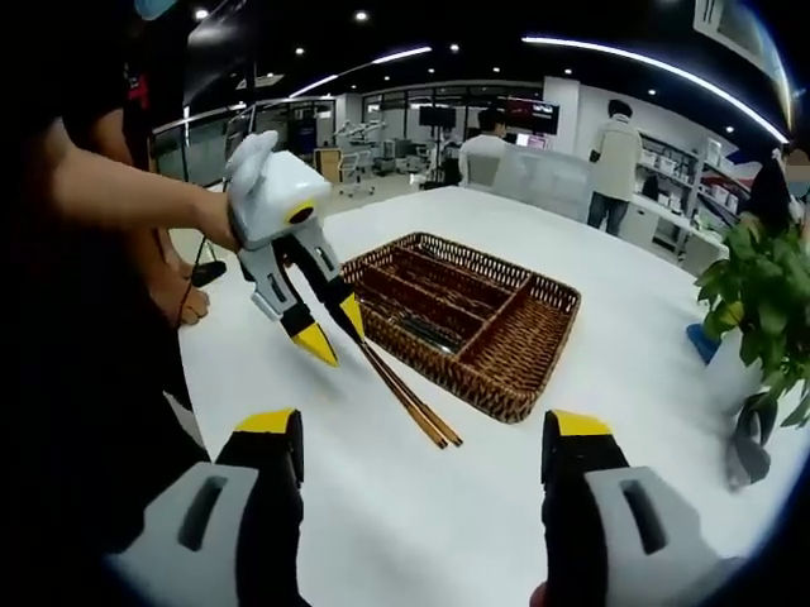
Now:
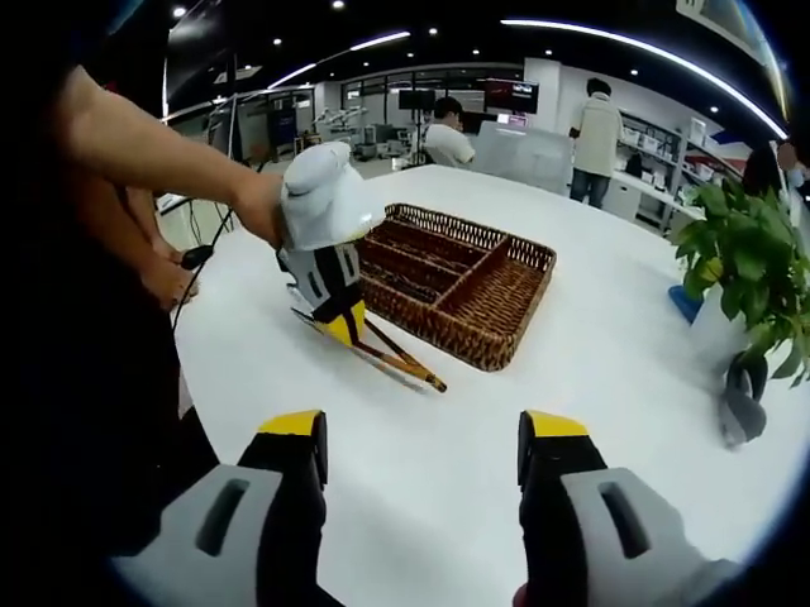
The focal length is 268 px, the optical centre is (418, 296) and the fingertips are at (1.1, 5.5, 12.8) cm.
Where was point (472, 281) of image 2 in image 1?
[495, 325]
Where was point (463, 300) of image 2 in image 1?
[485, 345]
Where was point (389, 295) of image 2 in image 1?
[409, 340]
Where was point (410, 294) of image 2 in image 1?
[431, 338]
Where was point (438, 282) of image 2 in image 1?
[460, 325]
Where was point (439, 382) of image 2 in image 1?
[456, 437]
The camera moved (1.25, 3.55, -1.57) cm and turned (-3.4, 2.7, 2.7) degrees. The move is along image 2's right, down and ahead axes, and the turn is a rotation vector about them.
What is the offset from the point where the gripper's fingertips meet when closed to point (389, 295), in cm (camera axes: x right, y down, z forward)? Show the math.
Same point in image 1: (409, 340)
Lens distortion: small
Without the rotation = (409, 340) rotated by (3.4, -2.7, -2.7) degrees = (398, 325)
Shift in y = 325 − 295 = 30 px
Pixels from centre = 325 − 296 = 29 px
Depth = (focal length × move down − pixels from centre × move ahead) ÷ shift = (268 × 3.55 − 29 × (-1.57)) ÷ 30 = (951.4 − (-45.53)) ÷ 30 = 996.93 ÷ 30 = 33.2 cm
Right of the camera = (x − centre x) × depth ÷ focal length = (389 − 418) × 33.2 ÷ 268 = -3.6 cm
Down from the camera = (y − centre y) × depth ÷ focal length = (295 − 296) × 33.2 ÷ 268 = -0.1 cm
Offset = (right, down, depth) − fingertips = (-3.6, -0.1, 33.2) − (1.1, 5.5, 12.8) = (-4.7, -5.6, 20.4) cm
Between the fingers? no
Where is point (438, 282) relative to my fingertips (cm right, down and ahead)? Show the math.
Same point in image 1: (460, 325)
Lens distortion: small
Without the rotation = (460, 325) rotated by (3.4, -2.7, -2.7) degrees = (448, 307)
Shift in y = 307 − 282 = 25 px
Pixels from centre = 307 − 296 = 11 px
Depth = (focal length × move down − pixels from centre × move ahead) ÷ shift = (268 × 3.55 − 11 × (-1.57)) ÷ 25 = (951.4 − (-17.27)) ÷ 25 = 968.67 ÷ 25 = 38.7 cm
Right of the camera = (x − centre x) × depth ÷ focal length = (438 − 418) × 38.7 ÷ 268 = 2.9 cm
Down from the camera = (y − centre y) × depth ÷ focal length = (282 − 296) × 38.7 ÷ 268 = -2.0 cm
Offset = (right, down, depth) − fingertips = (2.9, -2.0, 38.7) − (1.1, 5.5, 12.8) = (1.8, -7.5, 25.9) cm
Between the fingers? no
